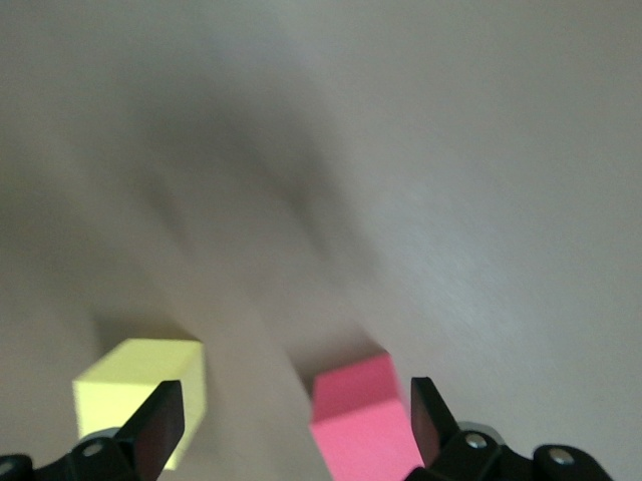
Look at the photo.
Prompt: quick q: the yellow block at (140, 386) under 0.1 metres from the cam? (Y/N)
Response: N

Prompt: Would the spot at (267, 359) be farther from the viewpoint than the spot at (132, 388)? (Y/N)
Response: Y

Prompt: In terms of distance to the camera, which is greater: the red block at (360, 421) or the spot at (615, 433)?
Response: the spot at (615, 433)

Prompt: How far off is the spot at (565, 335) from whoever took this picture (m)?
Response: 0.281 metres

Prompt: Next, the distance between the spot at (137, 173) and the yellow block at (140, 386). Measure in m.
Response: 0.144 metres

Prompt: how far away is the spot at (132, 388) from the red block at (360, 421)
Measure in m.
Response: 0.141 metres

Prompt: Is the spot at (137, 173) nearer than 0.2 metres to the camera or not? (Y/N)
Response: N

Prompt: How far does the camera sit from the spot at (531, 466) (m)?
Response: 0.099 metres

